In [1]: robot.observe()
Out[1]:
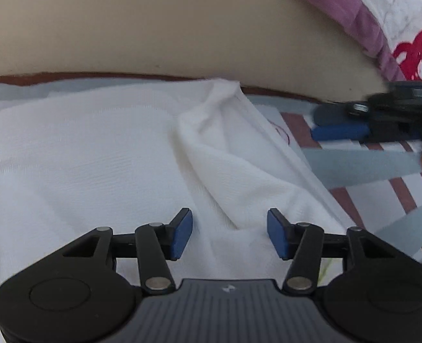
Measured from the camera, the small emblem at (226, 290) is 61 millimetres away.
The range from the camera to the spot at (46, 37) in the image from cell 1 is 183 millimetres.
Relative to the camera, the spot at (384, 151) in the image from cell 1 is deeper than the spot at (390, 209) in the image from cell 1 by 102 millimetres.
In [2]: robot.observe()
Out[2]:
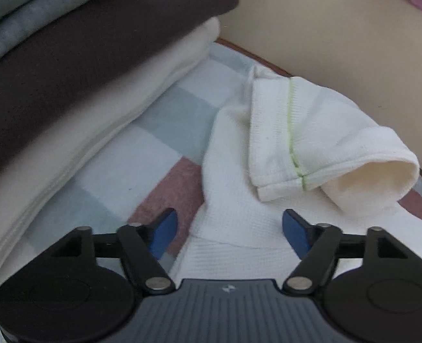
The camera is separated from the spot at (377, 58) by 192 millimetres.
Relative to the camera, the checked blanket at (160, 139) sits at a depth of 202 millimetres.
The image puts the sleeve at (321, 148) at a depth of 159 millimetres.
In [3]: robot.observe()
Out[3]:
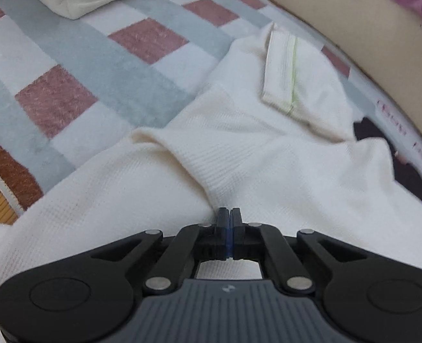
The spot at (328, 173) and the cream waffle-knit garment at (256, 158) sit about 77 millimetres from each other.
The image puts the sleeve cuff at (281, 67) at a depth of 255 millimetres.
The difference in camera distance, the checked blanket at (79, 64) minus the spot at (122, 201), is 44 millimetres.
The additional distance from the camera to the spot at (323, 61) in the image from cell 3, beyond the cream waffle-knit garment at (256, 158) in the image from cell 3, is 85 millimetres.
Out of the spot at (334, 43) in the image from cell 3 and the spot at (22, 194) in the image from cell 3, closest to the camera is the spot at (22, 194) in the image from cell 3.
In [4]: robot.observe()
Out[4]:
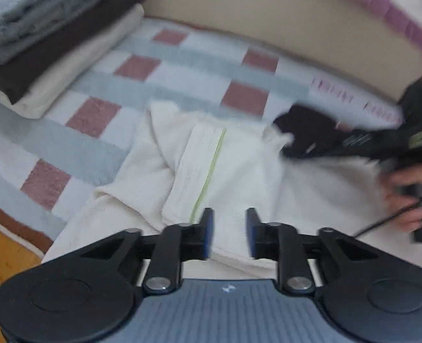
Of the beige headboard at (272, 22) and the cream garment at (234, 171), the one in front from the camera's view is the cream garment.
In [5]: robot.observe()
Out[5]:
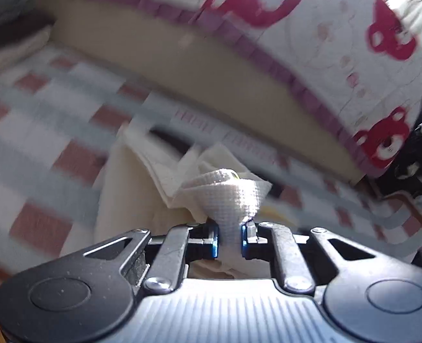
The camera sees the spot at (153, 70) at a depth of 578 millimetres.
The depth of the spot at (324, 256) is 74 millimetres.
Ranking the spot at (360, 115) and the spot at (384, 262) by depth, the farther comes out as the spot at (360, 115).
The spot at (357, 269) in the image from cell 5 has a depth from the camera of 61 millimetres.
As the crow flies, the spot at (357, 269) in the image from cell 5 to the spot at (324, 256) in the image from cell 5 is 14 millimetres.
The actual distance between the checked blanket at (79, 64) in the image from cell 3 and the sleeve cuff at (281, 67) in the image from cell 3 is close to 220 millimetres.
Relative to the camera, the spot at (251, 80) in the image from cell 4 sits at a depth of 422 millimetres.
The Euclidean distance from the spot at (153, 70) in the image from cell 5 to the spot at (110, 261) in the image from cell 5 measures 595 millimetres.
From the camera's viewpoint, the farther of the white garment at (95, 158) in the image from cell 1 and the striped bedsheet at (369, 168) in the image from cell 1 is the striped bedsheet.
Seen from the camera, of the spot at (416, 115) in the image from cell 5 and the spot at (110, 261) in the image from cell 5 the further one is the spot at (416, 115) in the image from cell 5.
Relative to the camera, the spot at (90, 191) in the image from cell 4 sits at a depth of 283 millimetres.
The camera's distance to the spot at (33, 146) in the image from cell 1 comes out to 158 millimetres.
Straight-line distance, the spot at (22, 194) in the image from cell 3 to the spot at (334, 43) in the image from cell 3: 564 millimetres.
